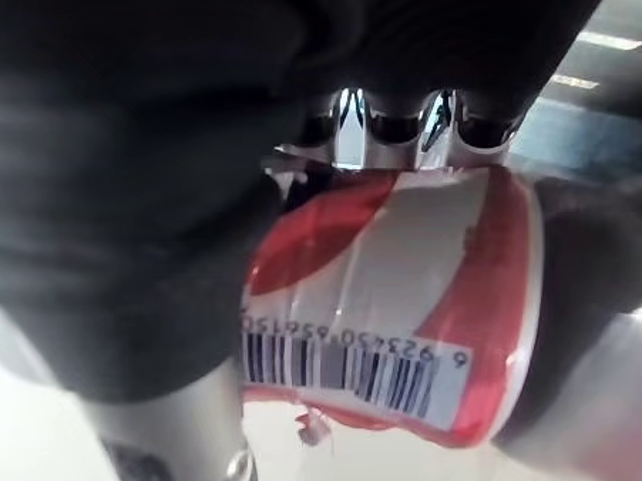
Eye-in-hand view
the surface at (447, 74) range from camera: 7.8 cm
camera depth of the surface at (471, 161): 12.7 cm
the surface at (308, 271) depth (from camera): 10.6 cm
